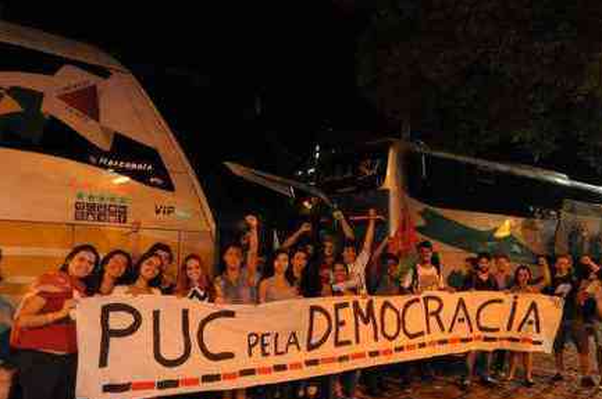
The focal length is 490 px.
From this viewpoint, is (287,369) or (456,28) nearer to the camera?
(287,369)

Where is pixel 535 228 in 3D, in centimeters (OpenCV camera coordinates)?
(584, 73, 1169)

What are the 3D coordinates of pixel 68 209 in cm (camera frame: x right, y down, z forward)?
(-259, 13, 566)

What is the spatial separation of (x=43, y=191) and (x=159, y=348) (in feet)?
8.33

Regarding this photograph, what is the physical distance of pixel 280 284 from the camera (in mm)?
5193

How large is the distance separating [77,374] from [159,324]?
703mm

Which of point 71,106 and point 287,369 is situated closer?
point 287,369

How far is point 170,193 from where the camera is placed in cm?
638

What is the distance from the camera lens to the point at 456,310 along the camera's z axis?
20.4ft

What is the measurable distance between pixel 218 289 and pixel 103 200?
1.99 meters

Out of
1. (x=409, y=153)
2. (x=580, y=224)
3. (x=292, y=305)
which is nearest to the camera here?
(x=292, y=305)

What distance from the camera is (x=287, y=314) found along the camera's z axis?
489 cm

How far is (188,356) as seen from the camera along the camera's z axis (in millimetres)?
4219

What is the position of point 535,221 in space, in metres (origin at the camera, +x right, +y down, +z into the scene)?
(5.85, 0.56, 11.72)

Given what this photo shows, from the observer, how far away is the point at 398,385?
21.0ft

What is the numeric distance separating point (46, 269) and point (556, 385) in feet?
22.0

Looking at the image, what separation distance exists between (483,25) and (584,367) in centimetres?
533

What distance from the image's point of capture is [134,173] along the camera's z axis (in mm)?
6157

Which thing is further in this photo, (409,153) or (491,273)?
(409,153)

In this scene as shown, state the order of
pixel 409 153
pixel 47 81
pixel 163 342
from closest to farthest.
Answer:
pixel 163 342 → pixel 47 81 → pixel 409 153

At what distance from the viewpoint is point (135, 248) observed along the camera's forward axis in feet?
19.8

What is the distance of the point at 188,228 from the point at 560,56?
6500mm

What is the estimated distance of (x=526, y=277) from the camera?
6.78 metres
